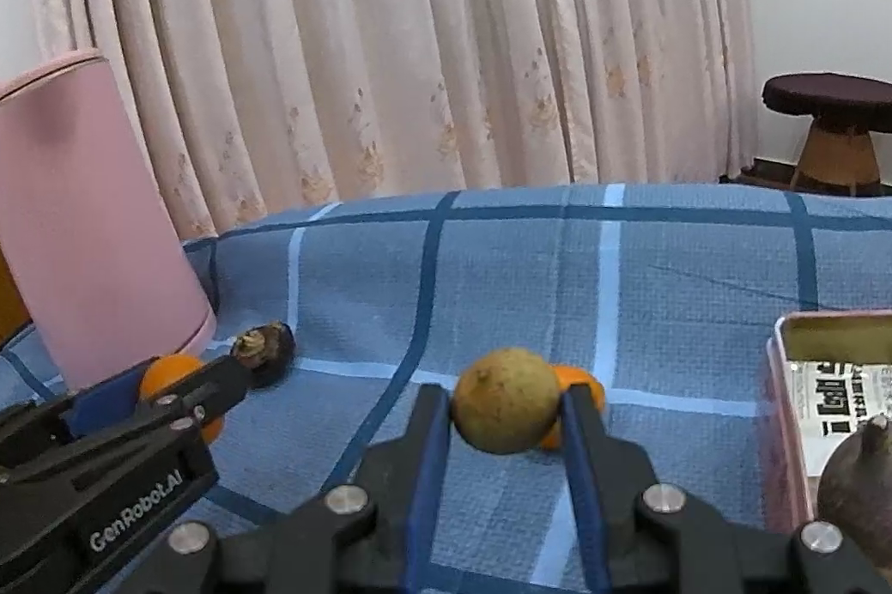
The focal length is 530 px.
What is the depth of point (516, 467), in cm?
21.0
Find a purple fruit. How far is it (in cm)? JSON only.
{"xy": [885, 488], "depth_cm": 11.5}
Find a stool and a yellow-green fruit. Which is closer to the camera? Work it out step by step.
Stool: at (847, 108), depth ≈ 148.5 cm
Yellow-green fruit: at (504, 403), depth ≈ 11.6 cm
Compare the depths: 11.6 < 148.5
Answer: yellow-green fruit
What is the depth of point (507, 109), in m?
1.338
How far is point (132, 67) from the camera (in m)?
0.715
